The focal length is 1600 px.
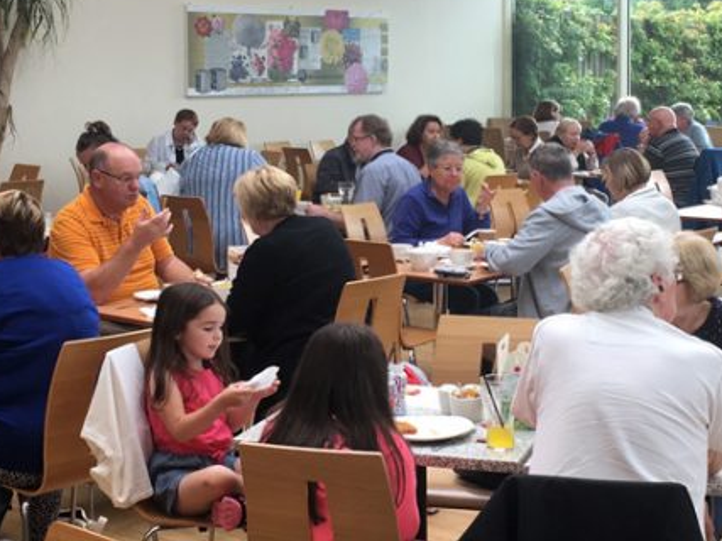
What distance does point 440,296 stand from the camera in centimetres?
789

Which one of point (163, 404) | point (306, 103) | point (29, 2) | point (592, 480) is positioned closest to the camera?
point (592, 480)

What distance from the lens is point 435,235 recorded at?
8.08 metres

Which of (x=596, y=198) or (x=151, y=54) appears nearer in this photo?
(x=596, y=198)

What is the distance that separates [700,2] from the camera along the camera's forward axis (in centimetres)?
1645

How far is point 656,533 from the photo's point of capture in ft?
9.59

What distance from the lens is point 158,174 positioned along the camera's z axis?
10578mm

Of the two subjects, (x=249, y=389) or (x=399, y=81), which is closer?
(x=249, y=389)

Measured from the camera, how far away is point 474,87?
17572mm

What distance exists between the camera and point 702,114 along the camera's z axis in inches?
653

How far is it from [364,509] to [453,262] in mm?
3967

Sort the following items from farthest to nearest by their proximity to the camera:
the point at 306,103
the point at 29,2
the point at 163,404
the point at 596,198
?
the point at 306,103, the point at 29,2, the point at 596,198, the point at 163,404

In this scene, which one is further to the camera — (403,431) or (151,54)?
(151,54)

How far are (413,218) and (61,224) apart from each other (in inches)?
94.6

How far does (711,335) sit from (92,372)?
171cm

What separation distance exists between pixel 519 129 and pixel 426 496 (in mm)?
7840

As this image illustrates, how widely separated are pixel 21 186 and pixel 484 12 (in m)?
8.19

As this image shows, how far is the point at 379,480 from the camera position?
131 inches

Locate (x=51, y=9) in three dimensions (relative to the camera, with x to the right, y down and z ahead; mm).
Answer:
(-2521, -2129, 13027)

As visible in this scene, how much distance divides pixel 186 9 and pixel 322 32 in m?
1.73

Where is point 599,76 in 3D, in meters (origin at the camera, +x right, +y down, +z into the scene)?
(2.56, -2.08, 17.22)

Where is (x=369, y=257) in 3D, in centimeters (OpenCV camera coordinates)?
(4, -5, 690)

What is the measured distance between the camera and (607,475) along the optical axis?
328cm
